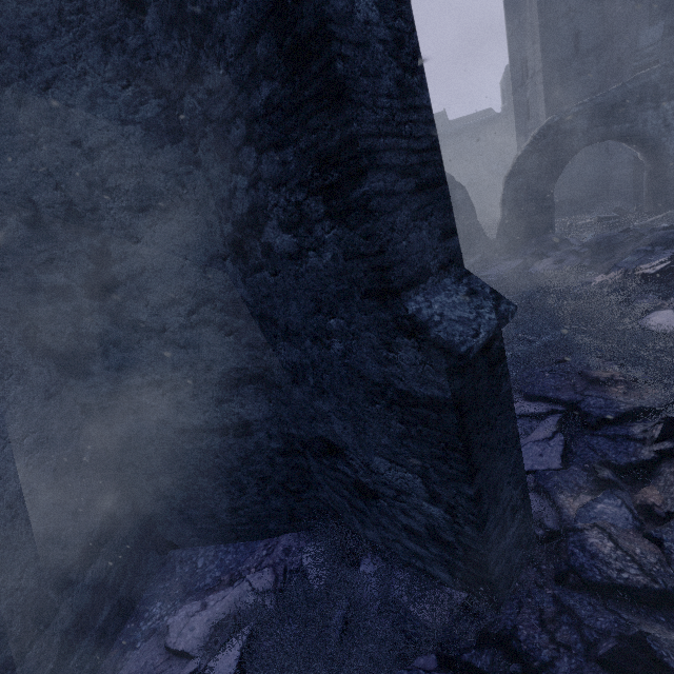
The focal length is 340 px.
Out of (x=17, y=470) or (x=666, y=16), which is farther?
(x=666, y=16)

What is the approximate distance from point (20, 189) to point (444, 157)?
134 feet

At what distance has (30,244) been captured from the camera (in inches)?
105

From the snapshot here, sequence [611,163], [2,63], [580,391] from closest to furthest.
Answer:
1. [2,63]
2. [580,391]
3. [611,163]

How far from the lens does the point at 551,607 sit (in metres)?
1.96

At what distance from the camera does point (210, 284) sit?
2.62 meters

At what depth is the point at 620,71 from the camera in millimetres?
13469

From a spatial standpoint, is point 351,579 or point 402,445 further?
point 351,579

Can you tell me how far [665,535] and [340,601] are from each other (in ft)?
7.13

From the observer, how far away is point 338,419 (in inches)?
92.2

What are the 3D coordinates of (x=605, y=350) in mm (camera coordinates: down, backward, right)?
(182, -4648, 3697)

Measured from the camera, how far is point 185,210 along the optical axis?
2.44m

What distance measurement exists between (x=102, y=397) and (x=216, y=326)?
1.41 m

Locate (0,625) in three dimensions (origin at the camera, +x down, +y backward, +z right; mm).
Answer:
(1940, -2270, -2266)

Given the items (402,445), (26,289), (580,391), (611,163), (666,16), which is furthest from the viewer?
(611,163)

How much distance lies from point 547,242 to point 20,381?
11736 millimetres

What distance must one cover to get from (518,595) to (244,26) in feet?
11.2

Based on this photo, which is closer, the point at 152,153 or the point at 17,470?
the point at 152,153

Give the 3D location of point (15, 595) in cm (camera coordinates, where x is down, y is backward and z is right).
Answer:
(183, -238, -227)

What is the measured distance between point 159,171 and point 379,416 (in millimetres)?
2254

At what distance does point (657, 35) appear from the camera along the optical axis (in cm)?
1153

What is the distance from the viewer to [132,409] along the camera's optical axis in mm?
3133

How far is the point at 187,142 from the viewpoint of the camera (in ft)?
7.34
